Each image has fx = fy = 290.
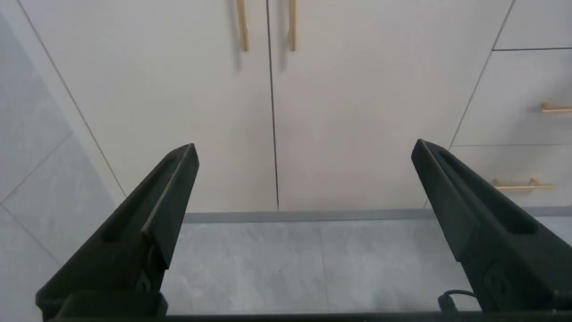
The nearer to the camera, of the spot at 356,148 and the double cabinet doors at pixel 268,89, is the double cabinet doors at pixel 268,89.
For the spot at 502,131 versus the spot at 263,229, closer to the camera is the spot at 502,131.
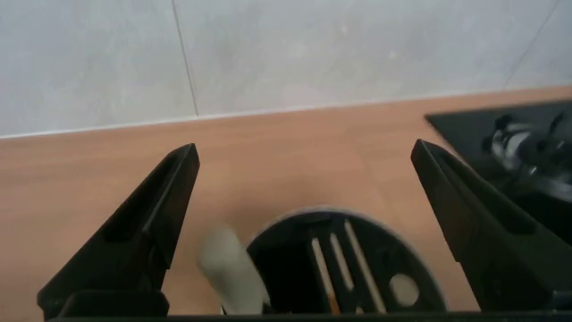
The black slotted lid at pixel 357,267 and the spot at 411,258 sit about 43 millimetres from each other.
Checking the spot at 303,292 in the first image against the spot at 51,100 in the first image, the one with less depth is the spot at 51,100 in the first image.
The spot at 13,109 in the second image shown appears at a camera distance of 550 millimetres.
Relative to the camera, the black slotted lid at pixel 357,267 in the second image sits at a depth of 195 millimetres.
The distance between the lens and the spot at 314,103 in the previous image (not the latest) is 593 millimetres.
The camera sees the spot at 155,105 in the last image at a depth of 616 millimetres.
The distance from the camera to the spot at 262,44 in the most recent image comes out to 574 millimetres.
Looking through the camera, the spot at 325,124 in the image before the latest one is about 630 millimetres away.
